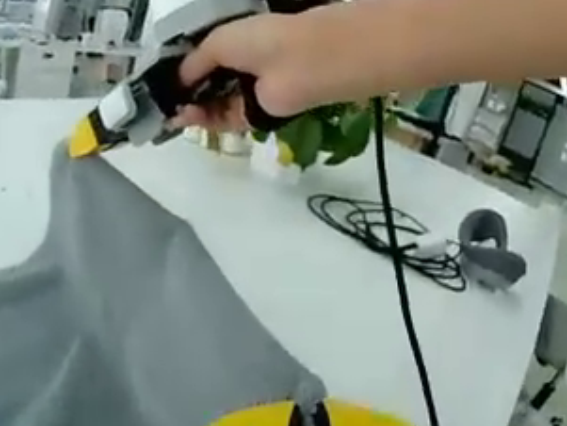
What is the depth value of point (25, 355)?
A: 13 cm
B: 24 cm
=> B: 24 cm
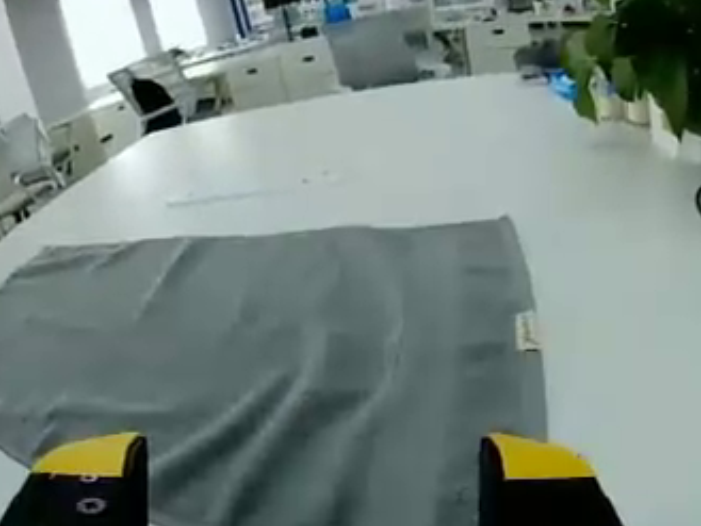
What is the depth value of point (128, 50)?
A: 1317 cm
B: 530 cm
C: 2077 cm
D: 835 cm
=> B: 530 cm
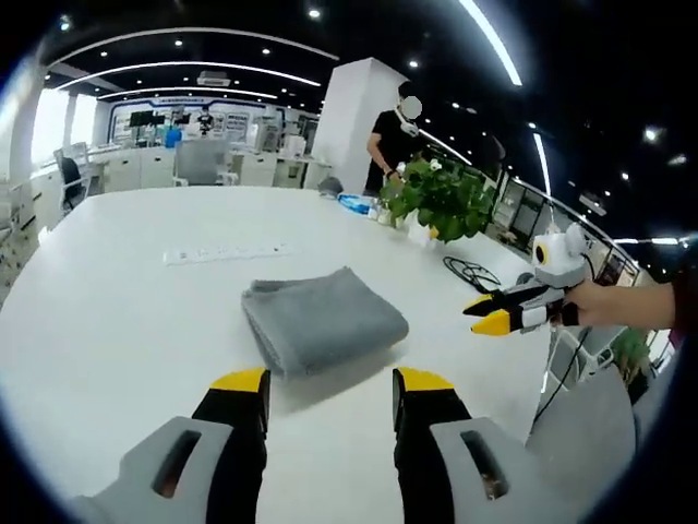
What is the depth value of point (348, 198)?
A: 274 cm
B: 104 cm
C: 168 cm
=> B: 104 cm
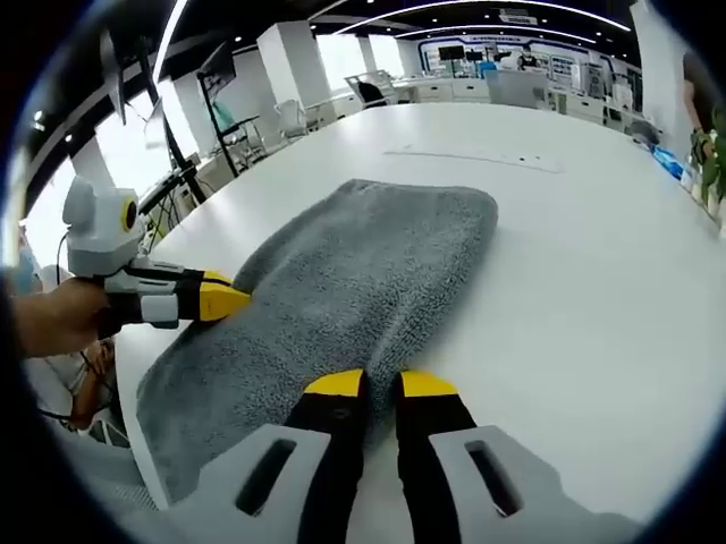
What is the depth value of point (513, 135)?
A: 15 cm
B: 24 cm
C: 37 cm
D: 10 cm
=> C: 37 cm
